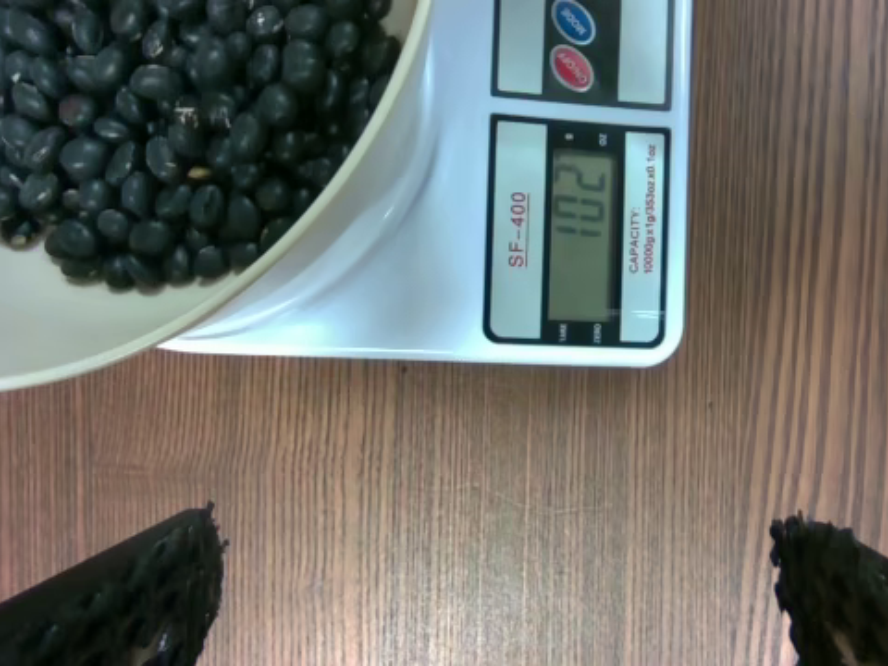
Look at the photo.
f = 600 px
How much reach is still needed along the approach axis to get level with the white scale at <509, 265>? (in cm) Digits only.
9.8
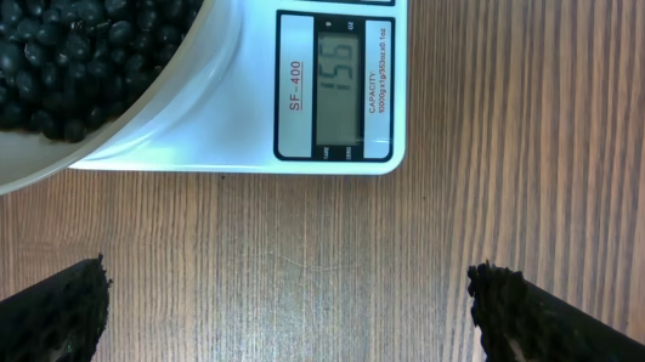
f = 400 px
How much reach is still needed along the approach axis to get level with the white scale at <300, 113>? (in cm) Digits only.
9.6
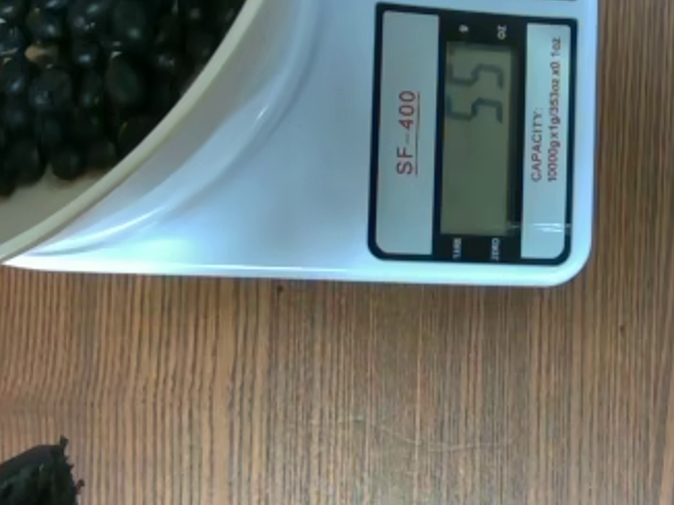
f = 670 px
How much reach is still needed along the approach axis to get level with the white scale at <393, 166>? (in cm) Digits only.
9.9
